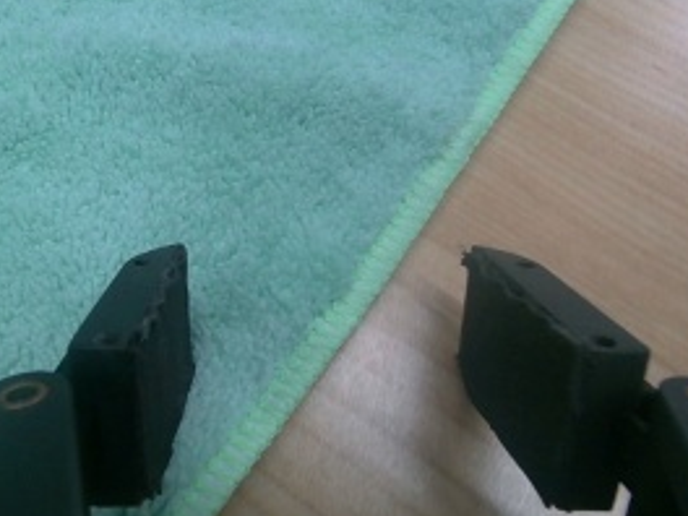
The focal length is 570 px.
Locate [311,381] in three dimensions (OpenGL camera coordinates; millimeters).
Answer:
(-6, -23, -107)

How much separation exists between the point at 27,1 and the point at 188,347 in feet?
0.33

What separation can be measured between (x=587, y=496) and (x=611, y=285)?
0.06m

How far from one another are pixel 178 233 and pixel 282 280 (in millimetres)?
24

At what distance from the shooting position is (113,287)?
76 mm

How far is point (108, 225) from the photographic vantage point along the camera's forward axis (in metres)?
0.10

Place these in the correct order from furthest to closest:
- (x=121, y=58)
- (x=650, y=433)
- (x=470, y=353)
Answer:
(x=121, y=58) > (x=470, y=353) > (x=650, y=433)

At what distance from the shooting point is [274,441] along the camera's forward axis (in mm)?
102

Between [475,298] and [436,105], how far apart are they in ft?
0.20

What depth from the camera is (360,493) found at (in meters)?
0.10

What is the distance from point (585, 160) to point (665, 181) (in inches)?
0.69

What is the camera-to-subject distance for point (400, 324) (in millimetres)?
113

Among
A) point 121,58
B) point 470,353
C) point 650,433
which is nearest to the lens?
point 650,433

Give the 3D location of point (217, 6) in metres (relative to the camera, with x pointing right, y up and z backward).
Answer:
(-0.031, 0.061, -0.133)

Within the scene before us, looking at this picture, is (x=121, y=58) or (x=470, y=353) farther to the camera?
(x=121, y=58)

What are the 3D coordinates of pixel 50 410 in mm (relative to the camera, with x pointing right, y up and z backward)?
(-32, -17, -58)

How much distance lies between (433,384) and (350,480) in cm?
2.4

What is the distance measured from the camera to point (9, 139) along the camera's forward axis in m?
0.11

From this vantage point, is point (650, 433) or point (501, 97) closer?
point (650, 433)

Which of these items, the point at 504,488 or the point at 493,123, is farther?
the point at 493,123

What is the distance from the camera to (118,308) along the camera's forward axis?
71mm

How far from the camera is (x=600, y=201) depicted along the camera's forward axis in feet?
0.42

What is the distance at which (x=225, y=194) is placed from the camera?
0.347ft
